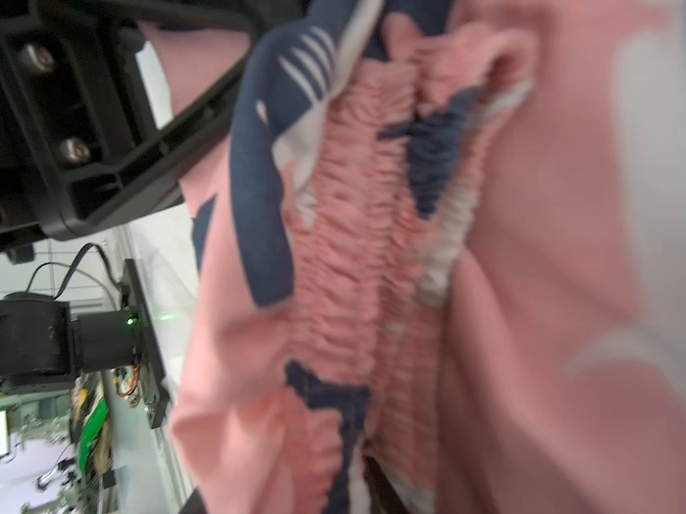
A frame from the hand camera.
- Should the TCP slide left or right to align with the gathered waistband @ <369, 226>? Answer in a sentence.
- To center on the gathered waistband @ <369, 226>, the arm must translate right.
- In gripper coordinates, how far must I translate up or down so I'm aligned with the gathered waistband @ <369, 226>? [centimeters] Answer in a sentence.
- In the gripper's frame, the vertical correction needed to align with the gathered waistband @ <369, 226> is 6.8 centimeters up.
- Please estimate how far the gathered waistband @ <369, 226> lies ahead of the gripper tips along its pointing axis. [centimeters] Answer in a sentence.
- The remaining forward travel before the fingers are even with the gathered waistband @ <369, 226> is 0.7 centimeters.
